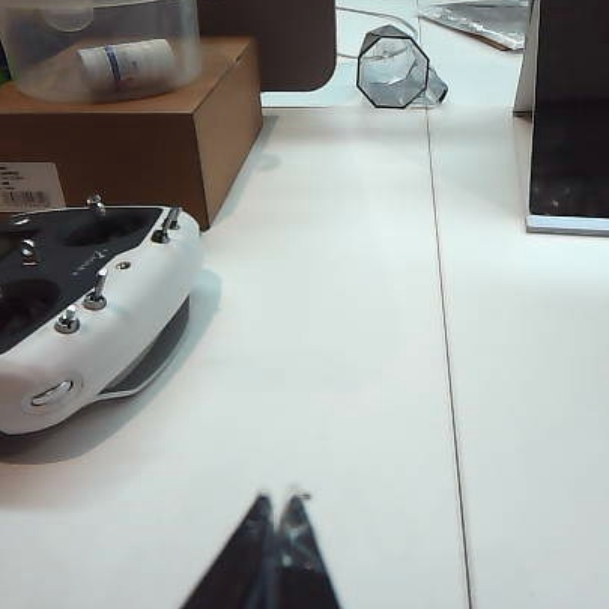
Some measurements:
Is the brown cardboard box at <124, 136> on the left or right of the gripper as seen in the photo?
left
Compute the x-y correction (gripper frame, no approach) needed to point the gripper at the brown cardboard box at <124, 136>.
left: 161 mm; down: 53 mm
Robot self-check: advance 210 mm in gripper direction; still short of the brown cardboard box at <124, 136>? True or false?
true
